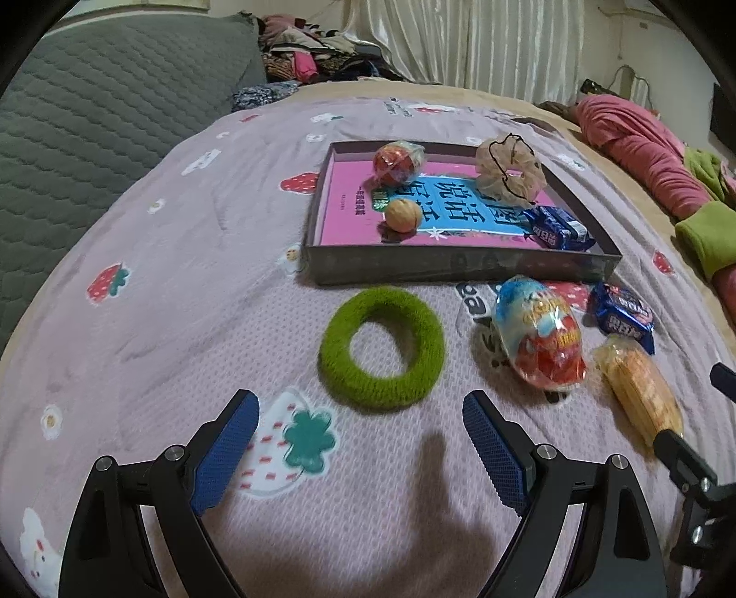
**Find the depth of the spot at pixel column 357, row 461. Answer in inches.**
About 5.1 inches

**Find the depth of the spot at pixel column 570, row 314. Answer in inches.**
About 5.1 inches

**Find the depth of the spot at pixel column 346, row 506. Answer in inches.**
About 4.5 inches

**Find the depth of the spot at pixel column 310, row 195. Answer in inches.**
About 11.7 inches

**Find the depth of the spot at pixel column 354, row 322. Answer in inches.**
About 7.0 inches

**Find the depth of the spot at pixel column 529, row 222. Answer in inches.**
About 10.5 inches

